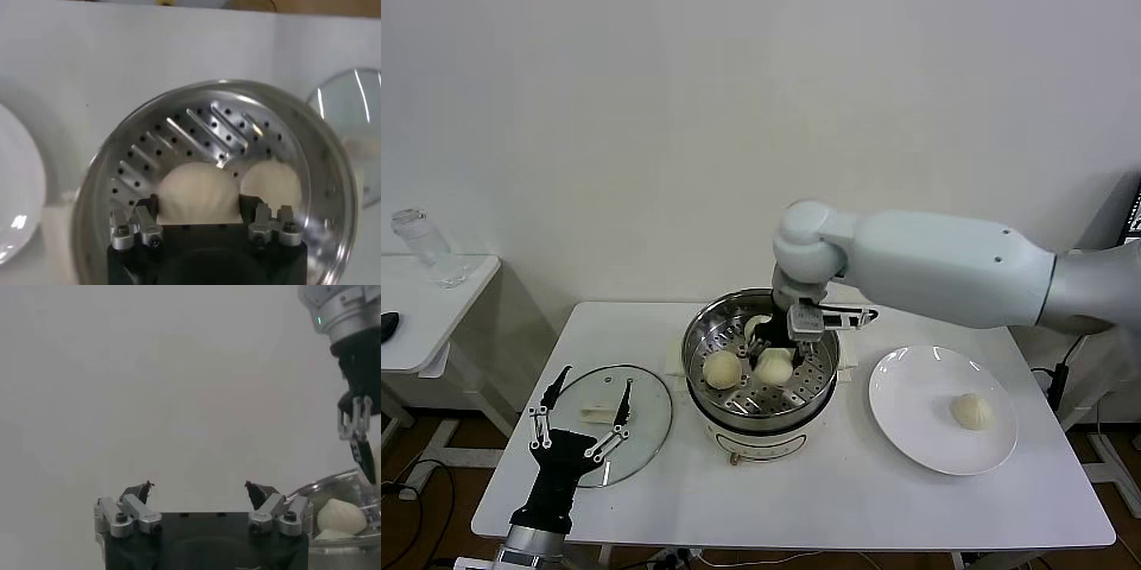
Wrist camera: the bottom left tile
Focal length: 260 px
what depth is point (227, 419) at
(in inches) 24.7 inches
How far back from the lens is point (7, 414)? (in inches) 21.4 inches
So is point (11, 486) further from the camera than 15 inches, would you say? yep
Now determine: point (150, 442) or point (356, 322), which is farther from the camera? point (150, 442)
